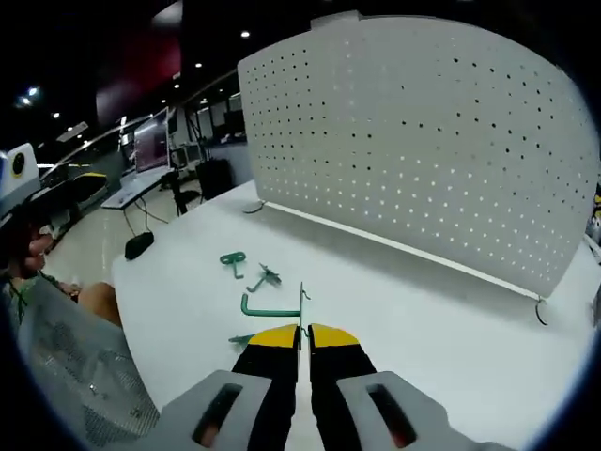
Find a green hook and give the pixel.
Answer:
(270, 313)

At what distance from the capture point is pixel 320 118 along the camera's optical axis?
28.5 centimetres

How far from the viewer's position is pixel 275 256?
0.327 m

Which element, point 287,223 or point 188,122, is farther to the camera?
point 188,122

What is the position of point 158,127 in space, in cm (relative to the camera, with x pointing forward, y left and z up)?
(52.4, 55.2, 39.9)

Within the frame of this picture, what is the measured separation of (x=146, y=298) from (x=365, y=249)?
39.5 centimetres

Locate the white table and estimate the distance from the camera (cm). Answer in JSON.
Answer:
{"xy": [450, 320], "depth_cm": 18.3}

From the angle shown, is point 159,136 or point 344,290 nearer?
point 344,290

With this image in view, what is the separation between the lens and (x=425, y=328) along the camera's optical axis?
0.609ft

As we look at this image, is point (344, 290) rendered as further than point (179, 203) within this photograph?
No

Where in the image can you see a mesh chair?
[75, 375]

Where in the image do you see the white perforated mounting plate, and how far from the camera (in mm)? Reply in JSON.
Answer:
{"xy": [423, 141], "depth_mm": 207}

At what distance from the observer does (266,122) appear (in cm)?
35.9

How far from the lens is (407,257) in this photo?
0.292 metres

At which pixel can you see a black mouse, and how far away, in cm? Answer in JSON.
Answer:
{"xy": [139, 244], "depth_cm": 36.4}

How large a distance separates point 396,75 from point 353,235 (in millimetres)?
279

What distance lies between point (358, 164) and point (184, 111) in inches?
228.40

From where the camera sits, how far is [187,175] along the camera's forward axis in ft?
12.668

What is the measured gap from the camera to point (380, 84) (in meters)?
0.198

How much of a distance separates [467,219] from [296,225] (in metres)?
0.315

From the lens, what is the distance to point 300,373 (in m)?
0.166

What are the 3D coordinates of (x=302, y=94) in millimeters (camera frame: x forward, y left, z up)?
(277, 1, 233)
